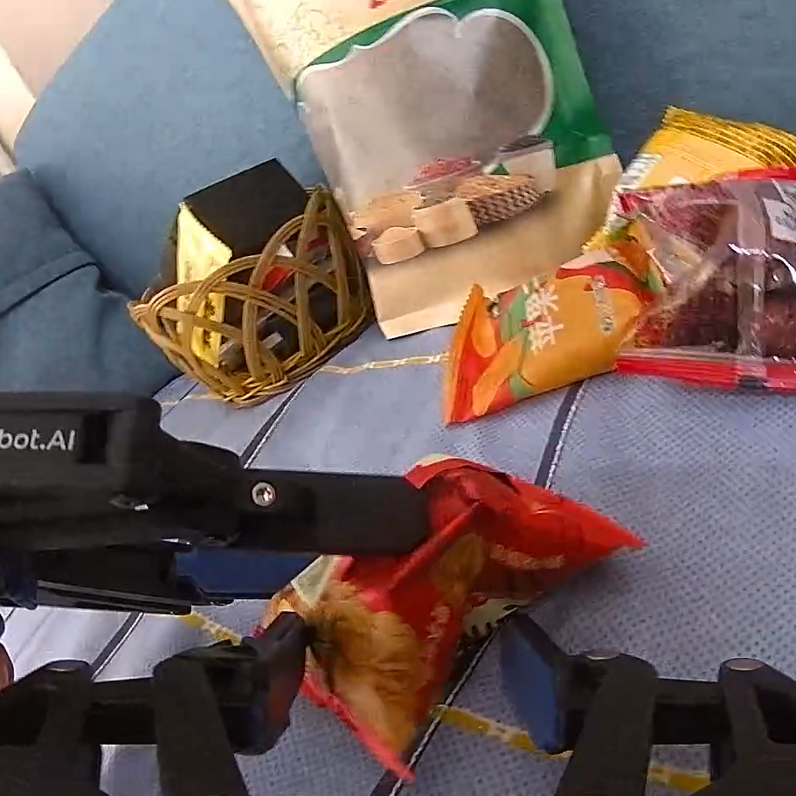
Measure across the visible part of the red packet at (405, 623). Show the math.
True size ~ 7.5 cm
Endpoints: (325, 705), (541, 488)
Size in pixels = sqrt((541 - 325)**2 + (705 - 488)**2) = 306 px
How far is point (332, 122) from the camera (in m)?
0.288
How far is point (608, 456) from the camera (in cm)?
19.9
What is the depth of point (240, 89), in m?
0.387
